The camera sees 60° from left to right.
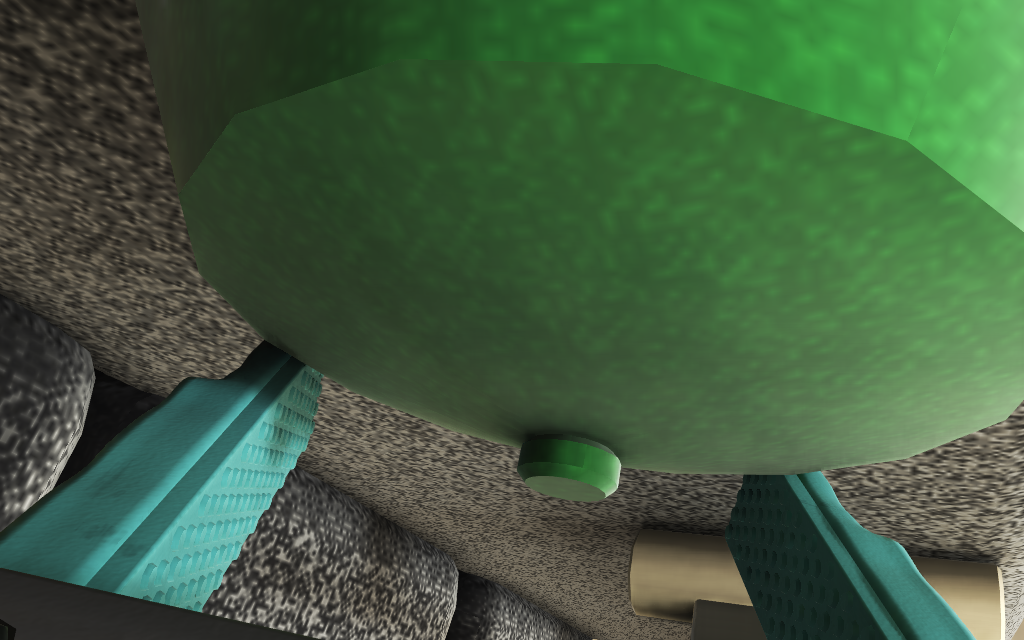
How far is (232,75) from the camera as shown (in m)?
0.094

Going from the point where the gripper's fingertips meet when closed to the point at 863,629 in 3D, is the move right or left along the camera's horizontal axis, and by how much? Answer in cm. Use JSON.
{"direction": "right", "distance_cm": 4.4}

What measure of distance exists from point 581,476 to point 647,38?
60mm

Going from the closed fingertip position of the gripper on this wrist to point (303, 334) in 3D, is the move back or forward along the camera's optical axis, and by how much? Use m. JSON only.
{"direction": "back", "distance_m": 0.049}

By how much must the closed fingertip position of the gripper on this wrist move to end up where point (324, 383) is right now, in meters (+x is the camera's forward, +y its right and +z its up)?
(0.239, -0.094, -0.006)

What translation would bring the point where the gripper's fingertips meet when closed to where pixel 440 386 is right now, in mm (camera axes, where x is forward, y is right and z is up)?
(-61, -14, 16)

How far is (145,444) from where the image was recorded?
0.117 meters

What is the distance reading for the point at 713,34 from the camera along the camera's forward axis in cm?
7.5

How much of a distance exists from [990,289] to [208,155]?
0.288 ft

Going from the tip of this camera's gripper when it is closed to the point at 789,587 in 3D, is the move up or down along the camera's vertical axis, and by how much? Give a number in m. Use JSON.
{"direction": "down", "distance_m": 0.021}

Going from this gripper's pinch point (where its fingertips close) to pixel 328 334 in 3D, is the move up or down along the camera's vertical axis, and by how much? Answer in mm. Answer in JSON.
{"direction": "up", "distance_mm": 23}

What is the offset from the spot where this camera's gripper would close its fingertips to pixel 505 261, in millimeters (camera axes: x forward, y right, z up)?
(-87, -5, 31)

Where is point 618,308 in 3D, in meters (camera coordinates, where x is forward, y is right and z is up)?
(0.098, 0.012, 0.001)

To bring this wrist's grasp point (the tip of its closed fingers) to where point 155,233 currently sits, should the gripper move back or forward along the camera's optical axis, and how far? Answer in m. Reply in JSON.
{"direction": "forward", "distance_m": 0.126}

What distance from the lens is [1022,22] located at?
3.15 inches

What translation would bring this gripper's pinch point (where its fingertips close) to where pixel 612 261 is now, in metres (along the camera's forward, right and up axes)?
(-0.091, 0.006, 0.031)

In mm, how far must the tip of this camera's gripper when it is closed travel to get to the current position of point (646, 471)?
280

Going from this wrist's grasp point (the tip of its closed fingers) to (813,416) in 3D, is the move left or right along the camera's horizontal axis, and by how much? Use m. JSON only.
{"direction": "right", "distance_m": 0.036}

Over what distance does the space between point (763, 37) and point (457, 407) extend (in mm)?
70

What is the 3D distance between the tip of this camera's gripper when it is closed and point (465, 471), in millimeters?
343
